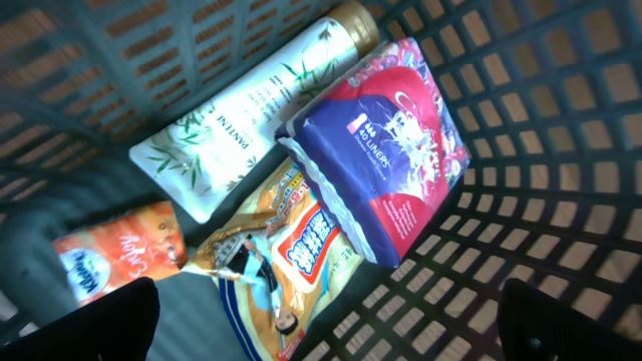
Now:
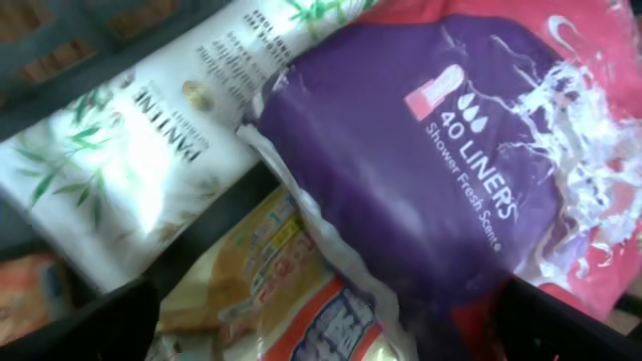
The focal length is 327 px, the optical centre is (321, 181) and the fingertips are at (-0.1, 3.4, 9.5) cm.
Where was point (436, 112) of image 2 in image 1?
[358, 130]
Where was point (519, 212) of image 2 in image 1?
[390, 165]
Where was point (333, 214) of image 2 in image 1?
[323, 170]
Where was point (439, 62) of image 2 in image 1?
[358, 112]
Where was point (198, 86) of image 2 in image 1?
[249, 113]
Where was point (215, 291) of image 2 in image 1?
[256, 215]
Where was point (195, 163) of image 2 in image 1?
[246, 150]
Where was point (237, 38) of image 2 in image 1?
[267, 89]
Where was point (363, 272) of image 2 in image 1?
[335, 194]
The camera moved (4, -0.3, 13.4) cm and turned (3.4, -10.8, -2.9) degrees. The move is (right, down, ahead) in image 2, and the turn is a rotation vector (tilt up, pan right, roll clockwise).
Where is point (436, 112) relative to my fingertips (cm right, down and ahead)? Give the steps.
Match in image 1: (358, 130)
Lens distortion: small
Without the rotation = (358, 130) rotated by (-3.4, 10.8, 2.9) degrees = (424, 152)
Parallax in y = 152 - 112 = 40 px
Pixels from centre = 152 - 181 = -29 px
Depth = (focal length * move down - pixels from centre * move ahead) / parallax = (327 * (-0.3) - (-29) * 13.4) / 40 = (-98.1 - (-388.6)) / 40 = 290.5 / 40 = 7.3 cm
Right of the camera = (x - centre x) * depth / focal length = (436 - 321) * 7.3 / 327 = 2.6 cm
Down from the camera = (y - centre y) * depth / focal length = (112 - 181) * 7.3 / 327 = -1.5 cm
From the fingertips = (right, down, depth) - fingertips = (2.6, -1.5, 7.3) - (-0.1, 3.4, 9.5) = (2.7, -4.9, -2.2) cm
If I closed now, would that point be between the fingertips? no
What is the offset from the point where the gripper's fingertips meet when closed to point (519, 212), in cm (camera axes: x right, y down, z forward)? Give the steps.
Match in image 1: (390, 165)
Lens distortion: small
Without the rotation = (390, 165) rotated by (-3.4, 10.8, 2.9) degrees = (458, 189)
Parallax in x = 458 - 519 = -61 px
Pixels from centre = 458 - 321 = 137 px
Depth = (focal length * move right - pixels from centre * move ahead) / parallax = (327 * 4 - 137 * 13.4) / (-61) = (1308 - 1835.8) / (-61) = -527.8 / (-61) = 8.7 cm
Right of the camera = (x - centre x) * depth / focal length = (519 - 321) * 8.7 / 327 = 5.3 cm
Down from the camera = (y - centre y) * depth / focal length = (212 - 181) * 8.7 / 327 = 0.8 cm
From the fingertips = (right, down, depth) - fingertips = (5.3, 0.8, 8.7) - (-0.1, 3.4, 9.5) = (5.4, -2.6, -0.8) cm
If I closed now, would that point be between the fingertips? no
